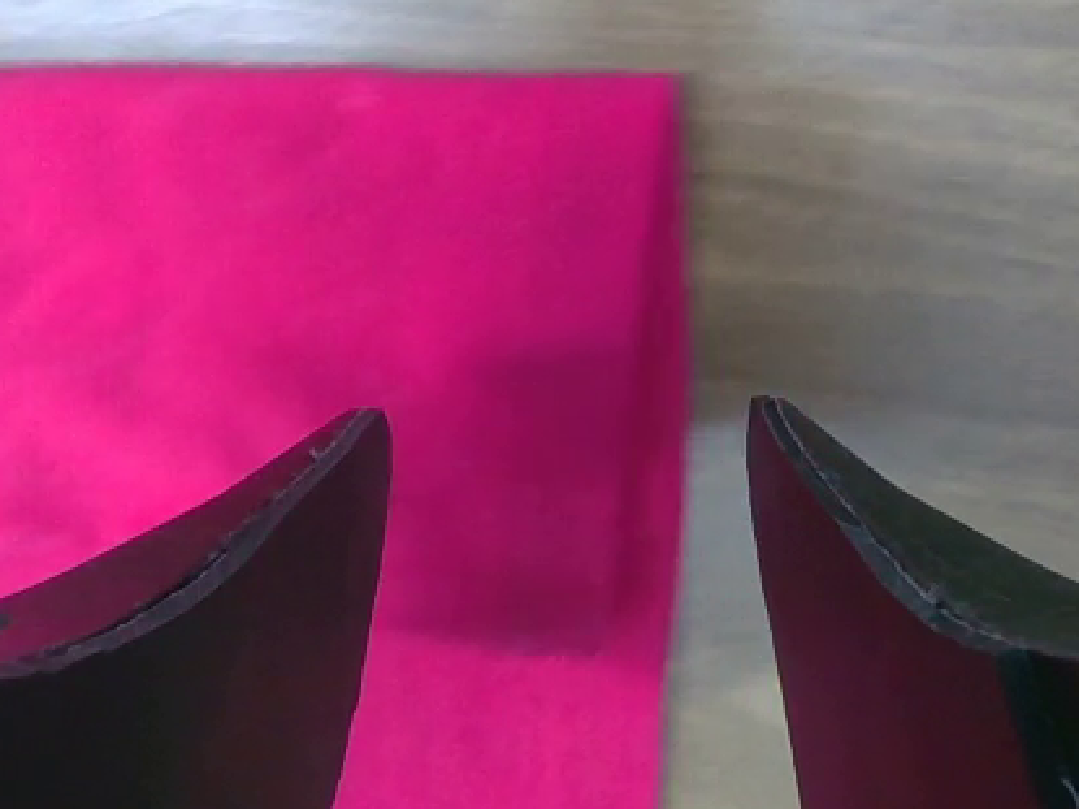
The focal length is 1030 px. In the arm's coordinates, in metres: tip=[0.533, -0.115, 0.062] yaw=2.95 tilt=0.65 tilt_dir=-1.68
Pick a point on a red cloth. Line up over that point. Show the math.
Red cloth: pixel (66, 295)
Spot straight below the gripper: (579, 370)
Error right in the image ≈ -0.085 m
Error up in the image ≈ 0.014 m
Image right, in the arm's axes = (cos(yaw), sin(yaw)) = (cos(2.95), sin(2.95)) = (-0.982, 0.190)
Image up, in the arm's axes = (-sin(yaw), cos(yaw)) = (-0.190, -0.982)
Move = error right · image right + error up · image up = -0.085 · (-0.982, 0.190) + 0.014 · (-0.190, -0.982) = (0.081, -0.030) m
New position = tip + move = (0.533, -0.115) + (0.081, -0.030) = (0.614, -0.145) m
Distance to move = √(0.081² + (-0.030)²) = 0.086 m
Lined up before moving (within 0.02 m)? 0.086 ≥ 0.02, so no
